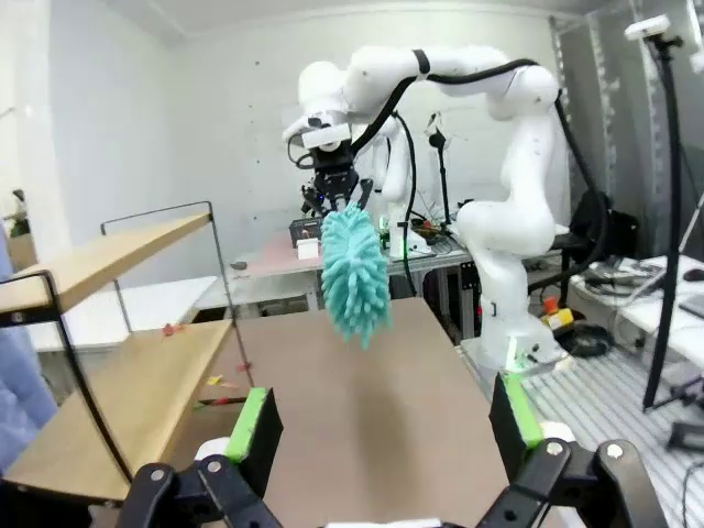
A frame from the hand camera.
[request] Depth of the spot at pixel 624,195 from the viewer? In metres, please.
[reply] 2.80 m.
[request] What's the distance from my viewpoint to the spot at pixel 201,185? In metres, please.
[reply] 3.28 m.
[request] Is the spot at pixel 125,96 at a shallower depth than the spot at pixel 156,163? (Y/N)
[reply] Y.
